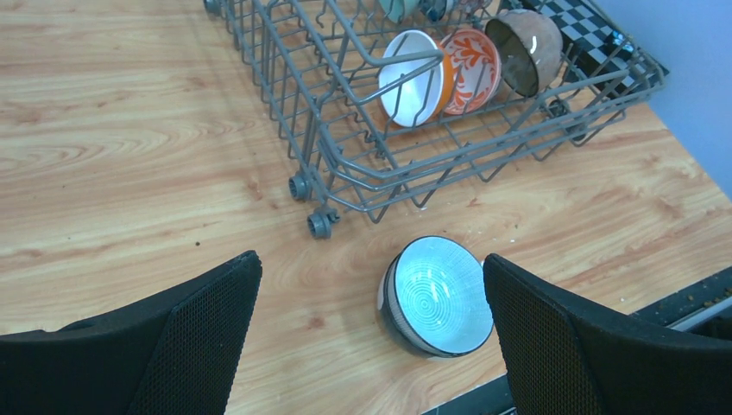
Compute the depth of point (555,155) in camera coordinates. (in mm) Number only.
595
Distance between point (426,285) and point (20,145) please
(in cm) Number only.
45.1
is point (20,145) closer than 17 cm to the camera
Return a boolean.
false
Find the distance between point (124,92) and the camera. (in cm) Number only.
45.5
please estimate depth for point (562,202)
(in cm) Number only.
54.7
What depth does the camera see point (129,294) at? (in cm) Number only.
34.8
